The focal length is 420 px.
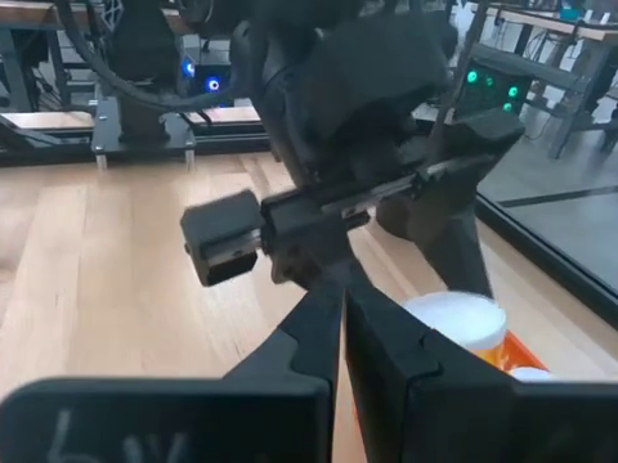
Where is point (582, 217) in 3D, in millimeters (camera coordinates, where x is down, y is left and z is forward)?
(-77, -1553, 2383)

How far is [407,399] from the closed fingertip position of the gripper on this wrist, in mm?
48

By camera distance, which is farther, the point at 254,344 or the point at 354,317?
the point at 254,344

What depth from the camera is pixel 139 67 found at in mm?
472

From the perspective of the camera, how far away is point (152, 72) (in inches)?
18.99

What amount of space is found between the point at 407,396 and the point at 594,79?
3803 millimetres

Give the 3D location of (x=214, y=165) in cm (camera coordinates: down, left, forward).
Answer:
(-8.5, 12.2, 53.5)

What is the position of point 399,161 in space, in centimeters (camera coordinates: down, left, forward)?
(-3.5, -4.5, 20.9)

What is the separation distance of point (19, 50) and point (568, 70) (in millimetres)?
3435

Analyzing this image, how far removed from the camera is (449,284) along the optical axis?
211 mm

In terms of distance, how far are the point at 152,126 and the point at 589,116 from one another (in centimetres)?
375.6

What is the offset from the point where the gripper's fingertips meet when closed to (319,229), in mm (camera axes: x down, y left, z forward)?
(-19, 4, 83)

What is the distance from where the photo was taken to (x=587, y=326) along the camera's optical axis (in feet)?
1.183

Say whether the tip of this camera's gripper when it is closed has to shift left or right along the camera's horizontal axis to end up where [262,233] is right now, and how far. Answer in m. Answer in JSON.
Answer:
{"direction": "left", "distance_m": 0.030}

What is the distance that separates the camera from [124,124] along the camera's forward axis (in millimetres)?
528

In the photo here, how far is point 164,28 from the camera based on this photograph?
457 millimetres

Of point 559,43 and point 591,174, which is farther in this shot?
point 559,43

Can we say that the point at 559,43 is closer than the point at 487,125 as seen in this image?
No

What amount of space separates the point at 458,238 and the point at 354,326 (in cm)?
13.5

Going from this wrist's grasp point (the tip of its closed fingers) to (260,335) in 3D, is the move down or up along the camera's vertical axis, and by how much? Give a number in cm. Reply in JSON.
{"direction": "down", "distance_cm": 6.0}

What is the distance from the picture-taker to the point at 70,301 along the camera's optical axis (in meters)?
0.321

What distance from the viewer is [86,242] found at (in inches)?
15.02

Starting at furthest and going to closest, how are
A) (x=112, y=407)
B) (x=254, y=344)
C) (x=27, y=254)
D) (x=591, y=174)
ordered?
(x=591, y=174)
(x=27, y=254)
(x=254, y=344)
(x=112, y=407)

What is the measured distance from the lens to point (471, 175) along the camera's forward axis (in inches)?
8.60

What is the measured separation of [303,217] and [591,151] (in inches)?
151.95

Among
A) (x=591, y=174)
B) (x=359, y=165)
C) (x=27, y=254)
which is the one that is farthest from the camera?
(x=591, y=174)

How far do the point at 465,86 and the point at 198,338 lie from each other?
3.557 meters
